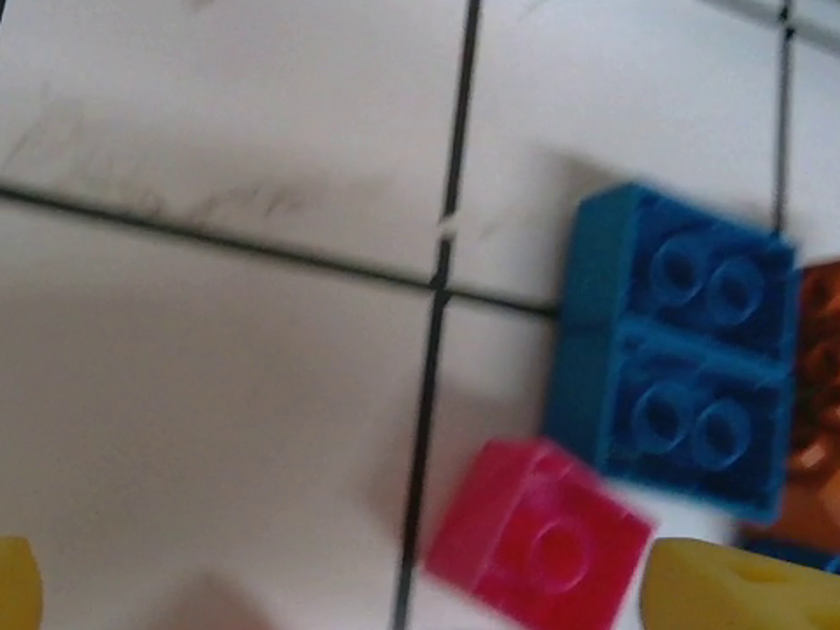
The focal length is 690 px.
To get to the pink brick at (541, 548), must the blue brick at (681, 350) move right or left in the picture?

left

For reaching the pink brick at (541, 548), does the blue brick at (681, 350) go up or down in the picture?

down

